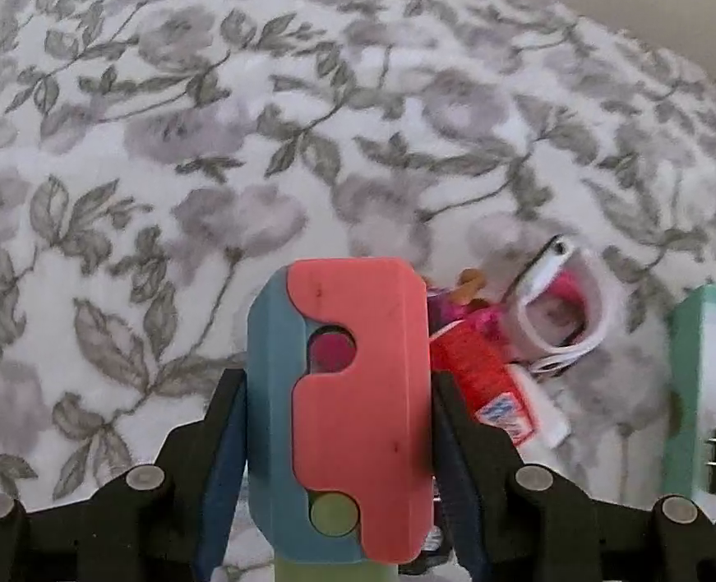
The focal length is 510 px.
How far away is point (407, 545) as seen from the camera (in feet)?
0.32

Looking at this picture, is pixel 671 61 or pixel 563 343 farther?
pixel 671 61

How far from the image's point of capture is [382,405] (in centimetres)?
10.4

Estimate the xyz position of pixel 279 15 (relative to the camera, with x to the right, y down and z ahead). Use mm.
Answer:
(-57, -206, 334)

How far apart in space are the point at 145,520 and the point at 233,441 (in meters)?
0.03

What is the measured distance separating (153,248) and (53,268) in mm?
57

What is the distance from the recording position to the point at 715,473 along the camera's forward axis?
202 mm

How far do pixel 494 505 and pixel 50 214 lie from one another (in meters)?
0.27

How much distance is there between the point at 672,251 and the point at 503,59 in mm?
181

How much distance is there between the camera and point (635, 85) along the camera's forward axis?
338mm

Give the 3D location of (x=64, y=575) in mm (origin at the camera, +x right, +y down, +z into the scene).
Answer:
(-46, 47, 62)

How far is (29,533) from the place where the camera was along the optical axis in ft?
0.21

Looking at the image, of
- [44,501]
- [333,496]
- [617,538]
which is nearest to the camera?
[617,538]

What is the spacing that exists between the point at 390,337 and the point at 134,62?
0.30 meters

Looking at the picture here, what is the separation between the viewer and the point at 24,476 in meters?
0.18

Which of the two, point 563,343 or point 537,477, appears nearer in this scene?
point 537,477

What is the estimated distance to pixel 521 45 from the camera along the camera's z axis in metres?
0.34

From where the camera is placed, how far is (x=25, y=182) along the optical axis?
0.815 ft

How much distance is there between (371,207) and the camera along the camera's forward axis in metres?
0.26

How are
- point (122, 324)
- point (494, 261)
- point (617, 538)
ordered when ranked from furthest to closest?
point (494, 261)
point (122, 324)
point (617, 538)

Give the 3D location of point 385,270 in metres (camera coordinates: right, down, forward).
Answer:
(0.006, -0.004, 0.111)

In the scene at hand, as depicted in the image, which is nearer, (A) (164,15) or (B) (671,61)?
(A) (164,15)

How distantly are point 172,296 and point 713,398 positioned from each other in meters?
0.29
